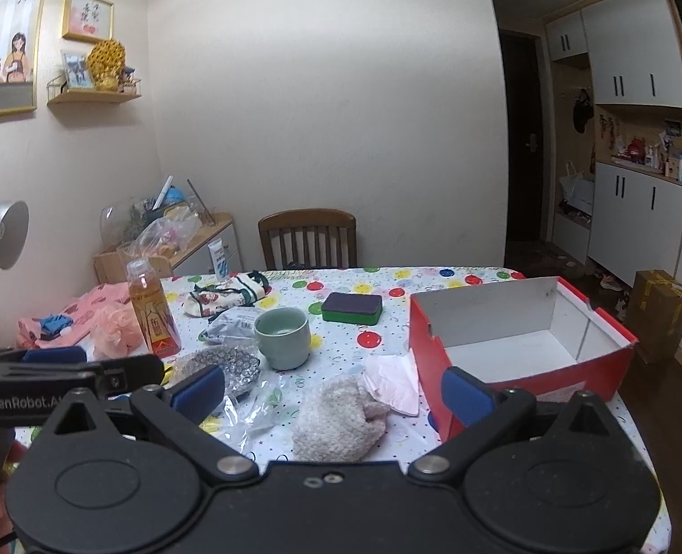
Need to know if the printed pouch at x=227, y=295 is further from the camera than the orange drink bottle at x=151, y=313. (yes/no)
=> Yes.
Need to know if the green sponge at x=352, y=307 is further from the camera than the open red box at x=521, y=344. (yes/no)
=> Yes.
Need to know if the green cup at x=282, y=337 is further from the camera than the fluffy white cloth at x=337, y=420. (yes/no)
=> Yes.
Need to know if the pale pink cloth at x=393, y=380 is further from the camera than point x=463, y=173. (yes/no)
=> No.
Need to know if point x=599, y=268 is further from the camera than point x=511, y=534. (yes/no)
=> Yes.
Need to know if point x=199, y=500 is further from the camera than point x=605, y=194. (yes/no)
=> No.
